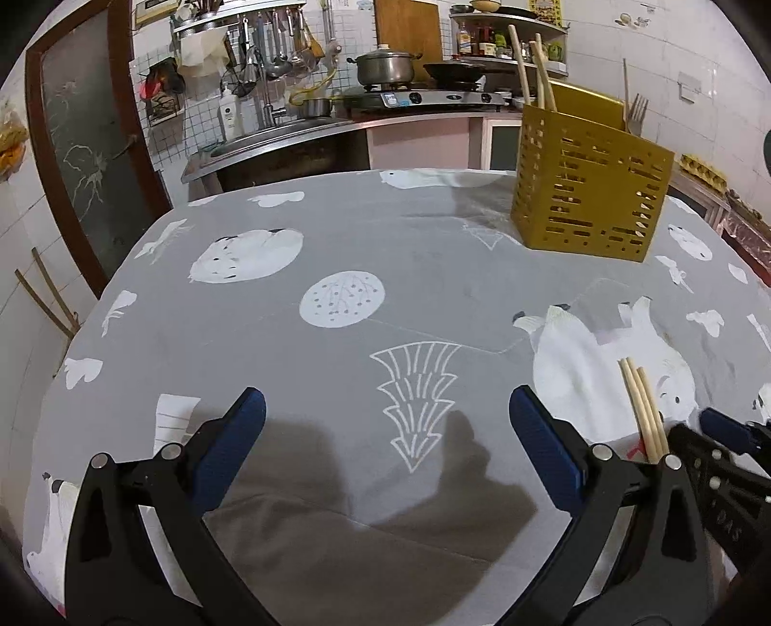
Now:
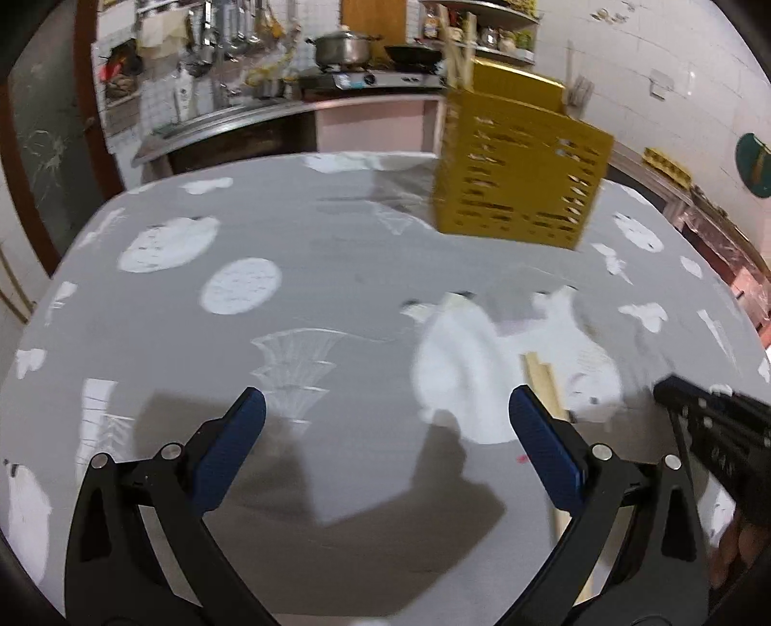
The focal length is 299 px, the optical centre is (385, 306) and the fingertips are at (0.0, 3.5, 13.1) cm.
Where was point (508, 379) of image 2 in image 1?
[612, 384]
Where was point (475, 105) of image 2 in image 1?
[556, 125]
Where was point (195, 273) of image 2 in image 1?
[285, 285]
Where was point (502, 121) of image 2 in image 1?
[581, 140]
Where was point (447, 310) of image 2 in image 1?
[550, 321]
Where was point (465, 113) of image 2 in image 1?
[548, 133]
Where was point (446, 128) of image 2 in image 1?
[530, 147]
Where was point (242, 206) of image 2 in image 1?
[323, 220]
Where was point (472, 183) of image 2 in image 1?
[558, 200]
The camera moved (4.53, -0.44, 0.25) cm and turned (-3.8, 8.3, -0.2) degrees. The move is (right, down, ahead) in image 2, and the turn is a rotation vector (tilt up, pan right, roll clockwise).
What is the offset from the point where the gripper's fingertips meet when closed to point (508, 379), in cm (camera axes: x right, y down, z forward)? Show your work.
In image 1: (612, 384)
Lens distortion: too large to triangulate
Estimated depth ≈ 15.9 cm
Right of the camera ≈ 7.2 cm
Down from the camera ≈ 4.2 cm
From the fingertips = (right, down, depth) - fingertips = (7.2, 4.2, 15.9) - (0.0, 3.5, 13.1) = (7.2, 0.7, 2.8) cm
Would closing now pinch that exact spot? no
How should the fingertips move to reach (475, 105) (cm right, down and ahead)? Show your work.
In image 1: (556, 125)
Lens distortion: too large to triangulate
Estimated depth ≈ 17.5 cm
Right of the camera ≈ 6.6 cm
Down from the camera ≈ -14.8 cm
From the fingertips = (right, down, depth) - fingertips = (6.6, -14.8, 17.5) - (0.0, 3.5, 13.1) = (6.6, -18.3, 4.4) cm
Would closing now pinch that exact spot? no
